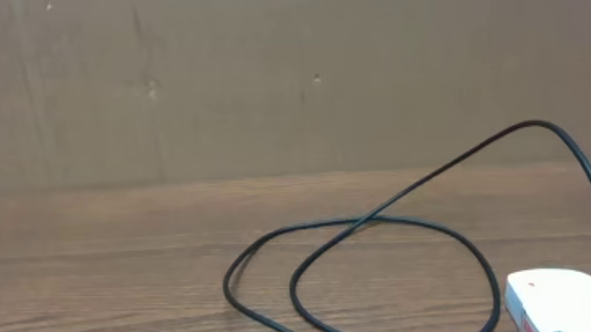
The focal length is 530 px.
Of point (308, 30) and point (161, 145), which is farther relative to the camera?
point (161, 145)

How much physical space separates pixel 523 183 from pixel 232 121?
0.318 metres

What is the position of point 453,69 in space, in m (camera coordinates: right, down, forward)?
(0.167, -0.103, 0.576)

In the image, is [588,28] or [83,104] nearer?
[588,28]

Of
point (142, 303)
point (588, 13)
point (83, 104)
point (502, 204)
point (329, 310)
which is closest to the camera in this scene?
point (329, 310)

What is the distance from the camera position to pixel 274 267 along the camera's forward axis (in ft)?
1.474

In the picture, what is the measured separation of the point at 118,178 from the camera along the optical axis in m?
0.638

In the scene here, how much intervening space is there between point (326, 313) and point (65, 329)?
0.665 feet

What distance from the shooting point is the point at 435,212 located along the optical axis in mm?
514

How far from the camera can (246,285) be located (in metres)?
0.428

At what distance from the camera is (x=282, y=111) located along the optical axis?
1.961 ft

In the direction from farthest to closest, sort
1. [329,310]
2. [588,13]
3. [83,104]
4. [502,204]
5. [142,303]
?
[83,104] > [588,13] > [502,204] > [142,303] > [329,310]

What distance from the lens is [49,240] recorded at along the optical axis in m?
0.529

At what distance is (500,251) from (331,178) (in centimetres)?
21.0

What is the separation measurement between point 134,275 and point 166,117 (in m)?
0.214

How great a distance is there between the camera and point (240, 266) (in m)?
0.457

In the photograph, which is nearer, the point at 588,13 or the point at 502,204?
the point at 502,204

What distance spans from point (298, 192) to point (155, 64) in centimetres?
21.4

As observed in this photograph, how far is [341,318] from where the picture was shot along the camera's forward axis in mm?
383

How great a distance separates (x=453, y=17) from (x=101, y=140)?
1.368 feet

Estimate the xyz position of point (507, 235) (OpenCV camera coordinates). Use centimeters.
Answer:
(18.3, 6.0, 46.8)

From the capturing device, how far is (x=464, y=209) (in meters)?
0.516

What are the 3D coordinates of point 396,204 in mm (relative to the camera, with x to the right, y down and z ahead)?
(100, 39, 536)
